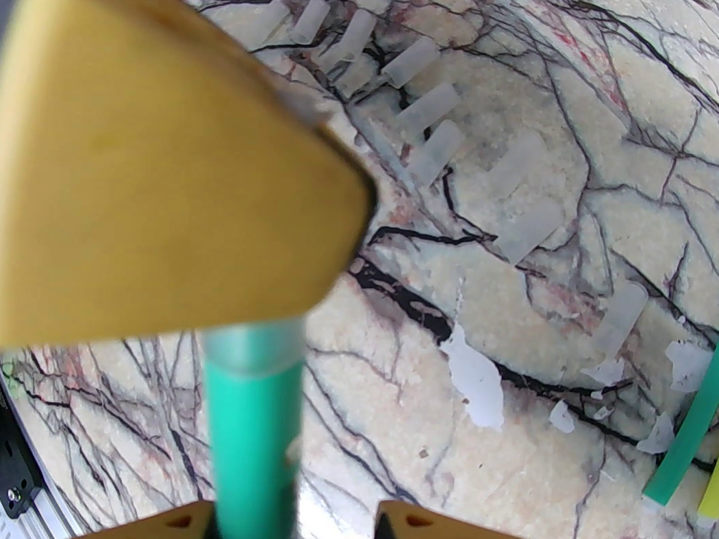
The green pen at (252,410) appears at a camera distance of 0.060 metres.
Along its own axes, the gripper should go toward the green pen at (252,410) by 0.009 metres left and 0.039 metres up.
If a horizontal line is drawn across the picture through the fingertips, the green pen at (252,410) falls above it.
